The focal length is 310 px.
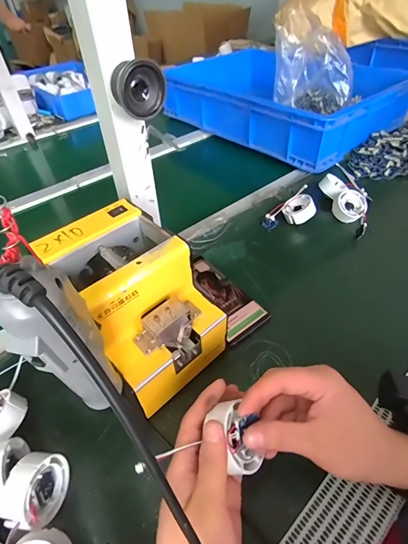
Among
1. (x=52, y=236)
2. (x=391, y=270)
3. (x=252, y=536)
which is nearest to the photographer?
(x=252, y=536)

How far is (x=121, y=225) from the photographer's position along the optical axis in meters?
0.351

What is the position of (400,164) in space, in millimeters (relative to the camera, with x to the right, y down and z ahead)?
(431, -236, 675)

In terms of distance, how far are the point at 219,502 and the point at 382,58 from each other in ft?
4.590

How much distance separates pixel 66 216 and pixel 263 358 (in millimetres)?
925

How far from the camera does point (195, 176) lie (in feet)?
3.453

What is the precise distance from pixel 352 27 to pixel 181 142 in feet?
2.463

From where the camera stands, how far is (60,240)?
32.3 cm

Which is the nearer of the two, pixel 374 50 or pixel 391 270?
pixel 391 270

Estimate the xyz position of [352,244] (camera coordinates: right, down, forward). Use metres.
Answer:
(0.259, -0.047, 0.535)

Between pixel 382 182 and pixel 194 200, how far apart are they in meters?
0.634

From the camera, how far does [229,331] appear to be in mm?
400

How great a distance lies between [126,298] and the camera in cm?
29.0

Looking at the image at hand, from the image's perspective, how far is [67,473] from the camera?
0.293 meters

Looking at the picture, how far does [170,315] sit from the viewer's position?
307 millimetres

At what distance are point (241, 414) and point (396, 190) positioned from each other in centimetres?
58.9

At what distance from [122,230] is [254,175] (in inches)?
23.14

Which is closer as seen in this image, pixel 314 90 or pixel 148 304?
pixel 148 304

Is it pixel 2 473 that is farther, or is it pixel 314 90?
pixel 314 90

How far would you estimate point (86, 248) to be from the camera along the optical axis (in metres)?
0.331

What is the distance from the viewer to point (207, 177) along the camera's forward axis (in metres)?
1.018

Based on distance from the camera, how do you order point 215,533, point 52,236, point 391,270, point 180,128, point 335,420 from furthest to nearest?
point 180,128 → point 391,270 → point 52,236 → point 335,420 → point 215,533

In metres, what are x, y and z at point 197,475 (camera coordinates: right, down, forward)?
(-0.005, 0.149, 0.225)
